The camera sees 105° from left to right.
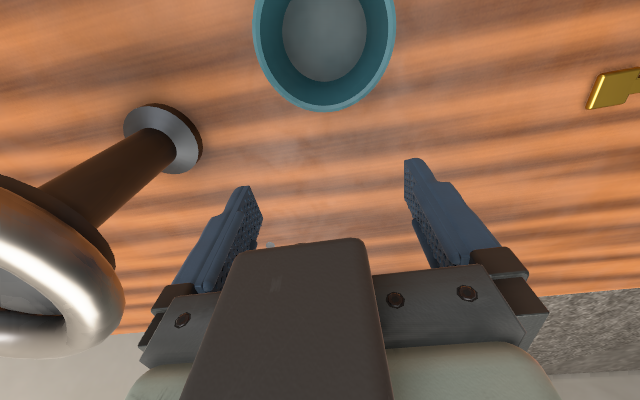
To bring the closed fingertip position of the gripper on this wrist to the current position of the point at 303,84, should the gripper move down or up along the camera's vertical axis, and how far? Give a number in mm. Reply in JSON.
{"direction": "up", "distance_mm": 80}

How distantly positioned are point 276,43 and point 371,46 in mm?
65

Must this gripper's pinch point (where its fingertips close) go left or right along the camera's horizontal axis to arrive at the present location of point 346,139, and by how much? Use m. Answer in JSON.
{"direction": "right", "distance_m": 0.021}

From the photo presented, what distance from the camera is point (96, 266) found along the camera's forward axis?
10.4 cm

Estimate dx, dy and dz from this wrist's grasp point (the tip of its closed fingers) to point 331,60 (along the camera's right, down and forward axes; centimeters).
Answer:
(0.4, -10.6, 4.0)

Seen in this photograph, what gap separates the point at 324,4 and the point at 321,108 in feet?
0.290

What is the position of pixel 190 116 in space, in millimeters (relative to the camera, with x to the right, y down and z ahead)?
(-122, -78, 232)

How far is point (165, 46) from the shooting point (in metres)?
0.199

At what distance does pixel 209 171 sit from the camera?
10.44 inches

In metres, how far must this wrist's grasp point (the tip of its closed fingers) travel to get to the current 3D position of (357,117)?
0.105

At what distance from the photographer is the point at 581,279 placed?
35.7 cm

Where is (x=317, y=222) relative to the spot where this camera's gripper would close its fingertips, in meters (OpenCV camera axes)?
(-0.008, 0.033, 0.146)

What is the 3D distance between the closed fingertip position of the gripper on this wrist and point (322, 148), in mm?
101

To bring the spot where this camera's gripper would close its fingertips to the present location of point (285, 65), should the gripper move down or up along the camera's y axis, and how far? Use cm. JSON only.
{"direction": "up", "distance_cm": 9.2}

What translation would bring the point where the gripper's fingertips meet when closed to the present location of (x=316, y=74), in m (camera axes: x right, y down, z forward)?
(-0.008, -0.098, 0.046)

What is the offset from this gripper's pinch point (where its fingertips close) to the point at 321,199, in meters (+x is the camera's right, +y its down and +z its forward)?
(-0.003, 0.005, 0.126)

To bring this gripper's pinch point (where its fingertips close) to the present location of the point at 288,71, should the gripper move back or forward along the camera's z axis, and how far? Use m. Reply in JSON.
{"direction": "forward", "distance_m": 0.020}

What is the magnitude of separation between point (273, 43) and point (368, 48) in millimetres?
67

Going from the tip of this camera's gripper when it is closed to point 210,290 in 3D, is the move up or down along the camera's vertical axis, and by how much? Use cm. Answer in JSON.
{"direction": "down", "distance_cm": 4.2}

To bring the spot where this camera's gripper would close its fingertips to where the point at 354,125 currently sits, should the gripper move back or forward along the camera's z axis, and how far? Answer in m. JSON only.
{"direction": "forward", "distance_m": 0.076}
